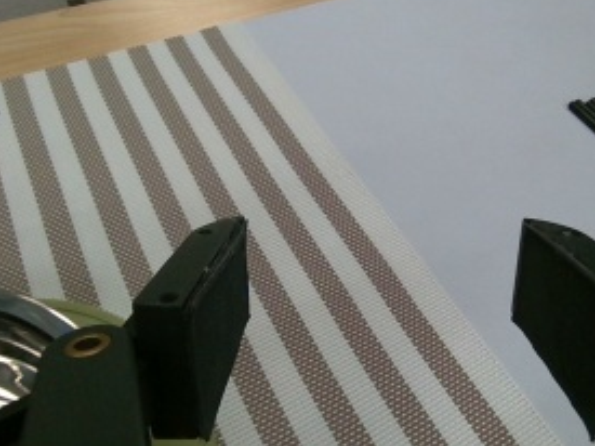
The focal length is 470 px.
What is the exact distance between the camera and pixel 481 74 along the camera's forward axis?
0.913ft

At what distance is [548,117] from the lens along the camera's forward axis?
10.16 inches

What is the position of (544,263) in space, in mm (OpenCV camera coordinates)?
(48, 8, 86)

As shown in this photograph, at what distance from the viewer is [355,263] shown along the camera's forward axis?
0.676 feet

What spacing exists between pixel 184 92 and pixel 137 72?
0.03 metres

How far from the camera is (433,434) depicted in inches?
6.52

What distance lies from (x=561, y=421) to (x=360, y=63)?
21.6 cm

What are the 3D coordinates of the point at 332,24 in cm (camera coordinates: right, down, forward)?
(2.3, -12.9, 30.5)

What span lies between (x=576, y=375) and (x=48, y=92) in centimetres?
28.2

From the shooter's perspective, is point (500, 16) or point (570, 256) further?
point (500, 16)

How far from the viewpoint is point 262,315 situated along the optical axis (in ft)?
0.63

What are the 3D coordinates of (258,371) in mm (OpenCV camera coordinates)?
(-14, 56, 180)

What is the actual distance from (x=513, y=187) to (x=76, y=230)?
0.21m

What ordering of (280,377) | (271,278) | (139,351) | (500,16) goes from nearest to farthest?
(139,351)
(280,377)
(271,278)
(500,16)

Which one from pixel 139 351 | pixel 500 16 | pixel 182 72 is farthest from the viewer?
pixel 500 16

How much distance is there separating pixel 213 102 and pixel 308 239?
4.03 inches

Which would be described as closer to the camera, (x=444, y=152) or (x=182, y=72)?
(x=444, y=152)

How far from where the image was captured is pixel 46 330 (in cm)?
13.7

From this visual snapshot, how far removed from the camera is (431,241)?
0.696ft

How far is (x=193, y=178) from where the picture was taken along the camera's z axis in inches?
9.18

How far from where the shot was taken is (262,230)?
0.708 feet

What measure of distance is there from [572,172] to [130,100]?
0.788ft

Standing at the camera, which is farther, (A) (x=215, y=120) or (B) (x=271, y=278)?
(A) (x=215, y=120)
